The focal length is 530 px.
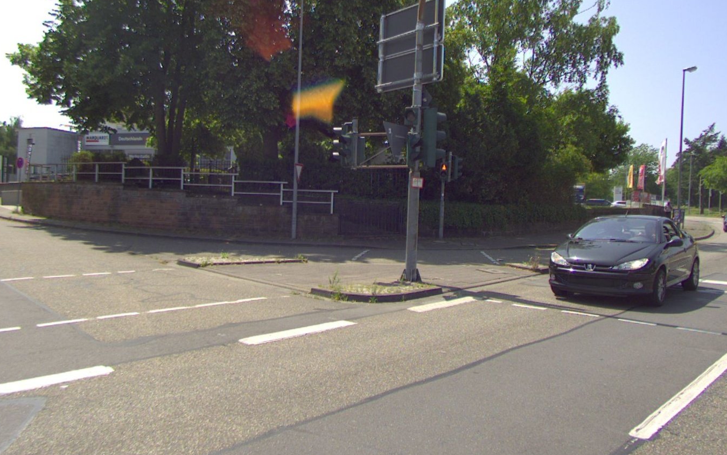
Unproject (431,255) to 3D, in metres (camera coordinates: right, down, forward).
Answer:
(1.96, 0.79, 15.99)

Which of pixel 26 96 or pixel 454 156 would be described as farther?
pixel 26 96

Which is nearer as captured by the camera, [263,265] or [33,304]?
[33,304]

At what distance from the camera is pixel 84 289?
8.58m

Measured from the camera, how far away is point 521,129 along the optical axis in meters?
23.6

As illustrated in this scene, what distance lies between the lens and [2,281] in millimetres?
9030

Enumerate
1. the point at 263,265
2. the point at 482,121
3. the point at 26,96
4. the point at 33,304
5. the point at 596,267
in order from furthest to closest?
the point at 26,96 > the point at 482,121 > the point at 263,265 > the point at 596,267 > the point at 33,304

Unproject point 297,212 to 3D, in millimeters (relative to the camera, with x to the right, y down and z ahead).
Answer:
(-2564, -547, 20414)

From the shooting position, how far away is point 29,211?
84.4 feet

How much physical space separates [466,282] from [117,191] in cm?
1703

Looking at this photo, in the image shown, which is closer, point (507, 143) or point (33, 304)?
point (33, 304)

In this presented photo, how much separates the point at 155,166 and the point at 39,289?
13.8m

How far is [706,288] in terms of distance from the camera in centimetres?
1061

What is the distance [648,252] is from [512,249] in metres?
10.4

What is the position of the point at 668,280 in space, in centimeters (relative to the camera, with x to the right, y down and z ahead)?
(477, 79, 896)

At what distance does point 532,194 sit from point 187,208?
16.3 meters

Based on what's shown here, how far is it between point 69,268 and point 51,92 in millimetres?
20204

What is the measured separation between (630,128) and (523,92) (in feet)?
42.2

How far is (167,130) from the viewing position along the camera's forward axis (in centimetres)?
2774

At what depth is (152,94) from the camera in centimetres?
2458

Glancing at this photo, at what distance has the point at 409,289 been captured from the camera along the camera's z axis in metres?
9.14

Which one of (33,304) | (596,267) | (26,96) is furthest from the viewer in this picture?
(26,96)

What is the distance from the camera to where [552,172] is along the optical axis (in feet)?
89.8
